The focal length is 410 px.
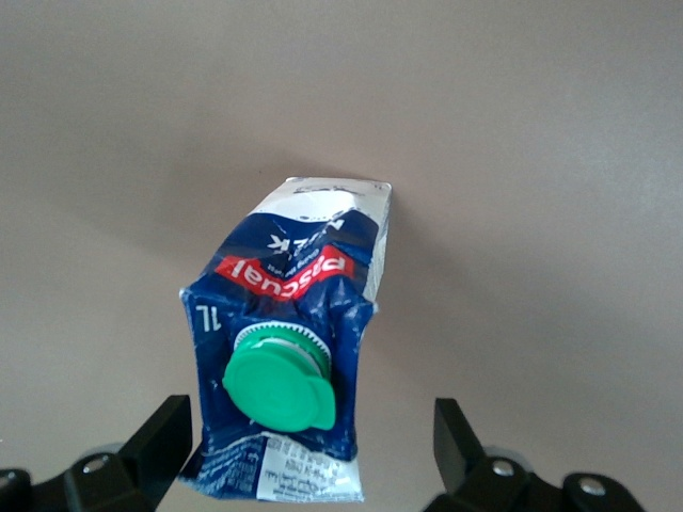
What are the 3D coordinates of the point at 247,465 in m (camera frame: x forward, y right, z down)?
(0.136, -0.032, 0.069)

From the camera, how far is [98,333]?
1.183 ft

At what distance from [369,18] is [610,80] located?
15.2cm

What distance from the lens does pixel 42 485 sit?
0.348ft

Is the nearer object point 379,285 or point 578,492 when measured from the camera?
point 578,492

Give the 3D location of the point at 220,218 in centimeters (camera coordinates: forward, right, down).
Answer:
(30.9, -9.3, -3.0)

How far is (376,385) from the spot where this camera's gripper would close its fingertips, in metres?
0.20

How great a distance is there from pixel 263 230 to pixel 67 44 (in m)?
0.22

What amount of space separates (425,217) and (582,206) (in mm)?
106

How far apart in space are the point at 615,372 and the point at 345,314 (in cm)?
30.2

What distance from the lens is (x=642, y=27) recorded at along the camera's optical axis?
0.784 ft

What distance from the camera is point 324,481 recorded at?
0.13 m

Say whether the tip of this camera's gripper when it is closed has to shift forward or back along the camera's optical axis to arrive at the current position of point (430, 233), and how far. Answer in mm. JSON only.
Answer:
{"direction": "forward", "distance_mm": 133}

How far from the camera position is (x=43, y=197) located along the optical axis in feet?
1.04

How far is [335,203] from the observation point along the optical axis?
0.660ft

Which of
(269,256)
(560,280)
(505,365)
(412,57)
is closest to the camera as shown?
(269,256)

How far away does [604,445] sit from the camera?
349 mm

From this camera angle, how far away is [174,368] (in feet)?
1.20

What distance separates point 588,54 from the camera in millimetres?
247

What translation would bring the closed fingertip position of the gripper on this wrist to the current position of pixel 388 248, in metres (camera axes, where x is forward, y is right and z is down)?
(0.140, 0.044, -0.067)

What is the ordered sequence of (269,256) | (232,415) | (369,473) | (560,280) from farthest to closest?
(369,473) → (560,280) → (269,256) → (232,415)

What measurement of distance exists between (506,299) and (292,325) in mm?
233

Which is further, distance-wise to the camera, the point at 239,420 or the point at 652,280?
the point at 652,280

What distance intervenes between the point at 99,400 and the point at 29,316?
0.328ft

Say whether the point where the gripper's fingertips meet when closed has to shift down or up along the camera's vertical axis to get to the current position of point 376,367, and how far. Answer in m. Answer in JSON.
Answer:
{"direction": "down", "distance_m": 0.032}

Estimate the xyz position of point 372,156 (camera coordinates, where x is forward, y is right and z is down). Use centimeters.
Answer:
(28.1, 2.0, -6.9)

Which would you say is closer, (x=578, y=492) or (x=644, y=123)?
(x=578, y=492)
